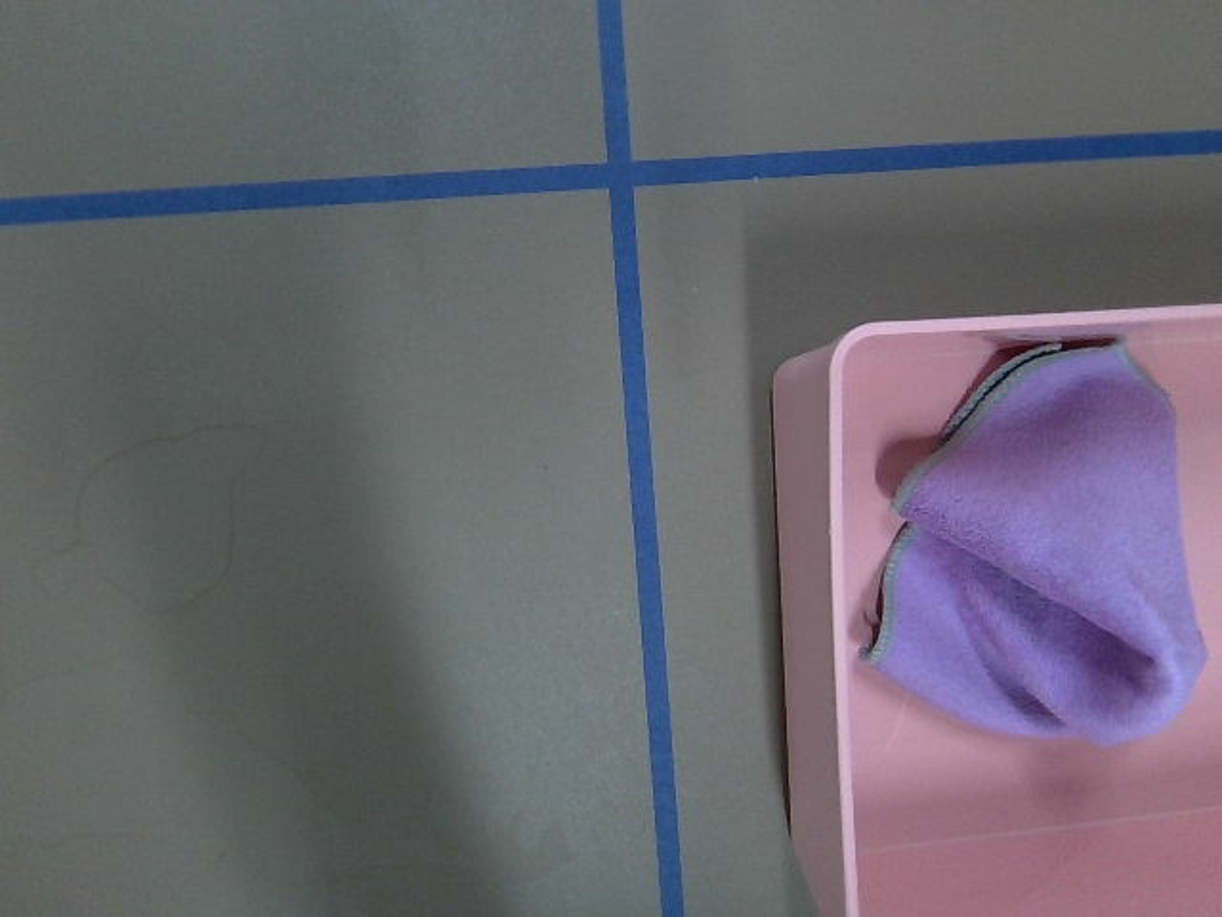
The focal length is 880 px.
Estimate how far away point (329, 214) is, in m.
0.35
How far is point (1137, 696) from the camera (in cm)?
32.7
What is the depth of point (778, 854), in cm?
39.5
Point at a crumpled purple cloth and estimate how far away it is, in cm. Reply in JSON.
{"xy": [1039, 574], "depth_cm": 33.2}
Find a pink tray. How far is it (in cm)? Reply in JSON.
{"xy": [812, 633], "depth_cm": 32.5}
